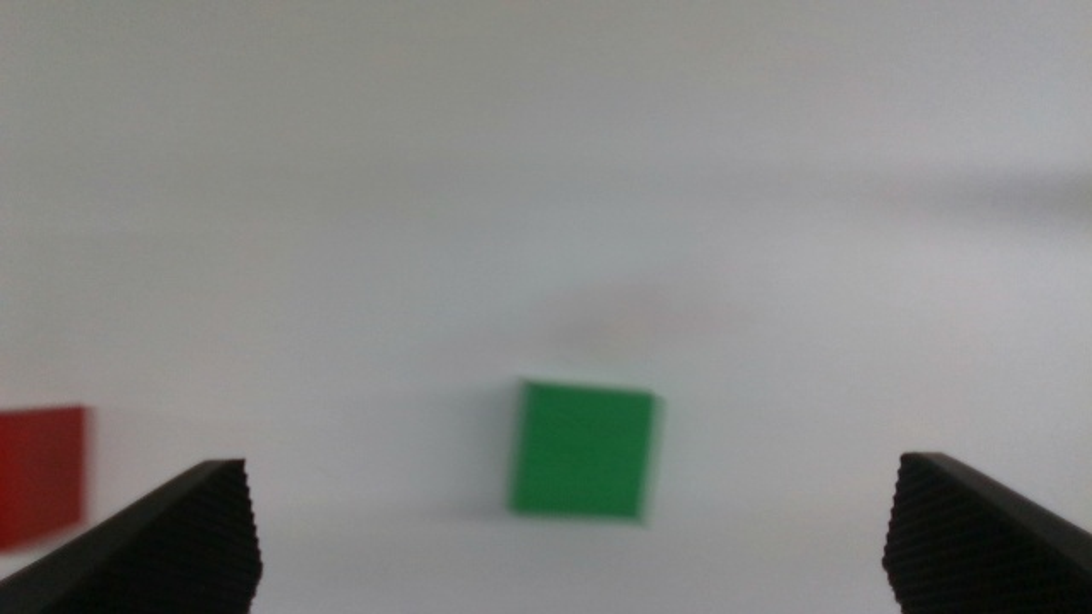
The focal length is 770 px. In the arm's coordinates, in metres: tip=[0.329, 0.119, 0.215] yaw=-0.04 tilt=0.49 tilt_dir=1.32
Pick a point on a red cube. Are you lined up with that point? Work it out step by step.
Red cube: at (43, 434)
Where the gripper would land: (513, 456)
Gap right in the picture ~ -0.173 m
Gap up in the picture ~ 0.007 m
Picture right, in the arm's axes = (cos(yaw), sin(yaw)) = (cos(-0.04), sin(-0.04)) = (0.999, -0.040)
Picture up, in the arm's axes = (-sin(yaw), cos(yaw)) = (0.040, 0.999)
Move = gap right * picture right + gap up * picture up = -0.173 * (0.999, -0.040) + 0.007 * (0.040, 0.999) = (-0.173, 0.014) m
Target = tip + move = (0.329, 0.119) + (-0.173, 0.014) = (0.156, 0.133) m
Distance to move = sqrt((-0.173)**2 + 0.014**2) = 0.174 m
Lined up (within 0.02 m)? 0.174 >= 0.02, so no
